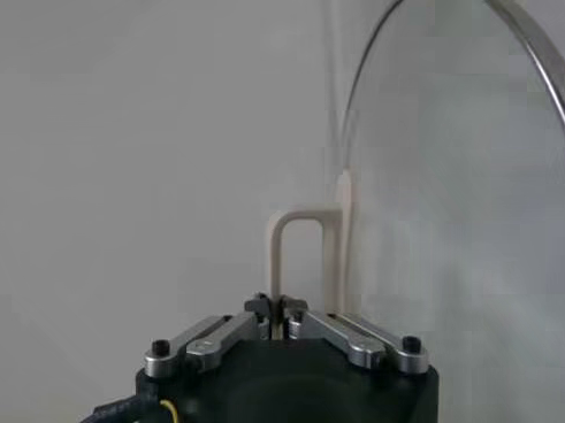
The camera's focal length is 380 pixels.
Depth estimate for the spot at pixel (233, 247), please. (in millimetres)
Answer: About 614 millimetres.
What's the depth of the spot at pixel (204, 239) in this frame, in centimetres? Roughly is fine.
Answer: About 61 centimetres.
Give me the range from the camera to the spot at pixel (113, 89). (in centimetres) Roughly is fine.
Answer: About 55 centimetres.
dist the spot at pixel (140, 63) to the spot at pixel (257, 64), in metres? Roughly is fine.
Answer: About 0.17 metres.
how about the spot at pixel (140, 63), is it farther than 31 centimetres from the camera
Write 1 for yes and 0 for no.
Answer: 1
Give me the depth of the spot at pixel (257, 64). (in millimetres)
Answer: About 556 millimetres.
